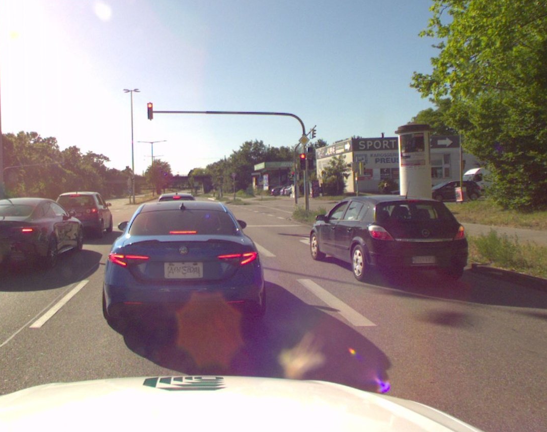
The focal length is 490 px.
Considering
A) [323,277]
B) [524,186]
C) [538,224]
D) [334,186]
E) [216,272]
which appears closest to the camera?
[216,272]

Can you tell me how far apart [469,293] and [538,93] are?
974 centimetres

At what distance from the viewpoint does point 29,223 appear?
336 inches

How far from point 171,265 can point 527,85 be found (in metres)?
14.6

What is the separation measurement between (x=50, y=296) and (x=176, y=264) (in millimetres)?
2974

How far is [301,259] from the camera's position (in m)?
11.4

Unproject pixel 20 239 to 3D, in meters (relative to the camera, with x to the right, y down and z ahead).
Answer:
(-4.75, 0.44, 8.44)

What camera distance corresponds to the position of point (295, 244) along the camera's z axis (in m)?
14.4

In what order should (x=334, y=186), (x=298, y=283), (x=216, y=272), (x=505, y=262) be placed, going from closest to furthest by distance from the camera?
(x=216, y=272) → (x=298, y=283) → (x=505, y=262) → (x=334, y=186)

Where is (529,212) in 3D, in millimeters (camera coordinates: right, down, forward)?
(7538, -151, 17024)

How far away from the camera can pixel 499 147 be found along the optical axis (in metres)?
17.8

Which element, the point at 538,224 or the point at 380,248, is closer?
the point at 380,248

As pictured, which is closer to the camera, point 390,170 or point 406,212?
point 406,212

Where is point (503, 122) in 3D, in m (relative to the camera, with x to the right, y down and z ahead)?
(7.14, -3.04, 17.64)

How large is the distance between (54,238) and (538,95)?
45.5 feet

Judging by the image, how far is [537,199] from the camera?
1735cm

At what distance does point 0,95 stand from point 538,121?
23750mm

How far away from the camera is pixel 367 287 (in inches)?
325

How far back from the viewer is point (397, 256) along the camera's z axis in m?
8.17

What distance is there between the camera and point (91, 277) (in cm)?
841

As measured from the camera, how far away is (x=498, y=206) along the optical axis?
63.4ft

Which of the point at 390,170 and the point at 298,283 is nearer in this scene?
the point at 298,283

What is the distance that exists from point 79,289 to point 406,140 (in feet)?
65.1
